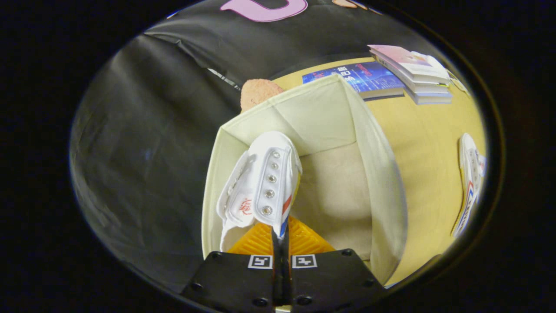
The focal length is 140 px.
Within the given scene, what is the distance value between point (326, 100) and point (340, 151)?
0.132m

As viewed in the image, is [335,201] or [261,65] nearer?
[335,201]

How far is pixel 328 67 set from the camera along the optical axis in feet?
1.305

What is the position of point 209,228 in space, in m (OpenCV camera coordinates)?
(-0.085, 0.089, 0.135)

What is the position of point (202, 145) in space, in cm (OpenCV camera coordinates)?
(-33.4, -8.1, 53.0)

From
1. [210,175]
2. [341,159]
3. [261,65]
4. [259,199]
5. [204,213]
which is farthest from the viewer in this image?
[261,65]

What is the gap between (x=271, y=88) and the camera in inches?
13.38

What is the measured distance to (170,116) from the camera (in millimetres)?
398

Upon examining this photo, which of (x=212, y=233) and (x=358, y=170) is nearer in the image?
(x=212, y=233)

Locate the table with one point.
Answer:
[425, 143]

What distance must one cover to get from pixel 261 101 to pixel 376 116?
0.930 ft

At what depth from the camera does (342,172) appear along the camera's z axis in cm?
23.7

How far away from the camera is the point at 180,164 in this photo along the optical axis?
446mm

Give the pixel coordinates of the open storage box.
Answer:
(378,173)

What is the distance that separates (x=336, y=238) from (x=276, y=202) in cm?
16.9

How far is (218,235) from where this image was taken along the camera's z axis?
0.450ft

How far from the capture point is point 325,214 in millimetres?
229

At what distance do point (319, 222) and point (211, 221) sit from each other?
179 millimetres

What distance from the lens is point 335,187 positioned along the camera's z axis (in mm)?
235
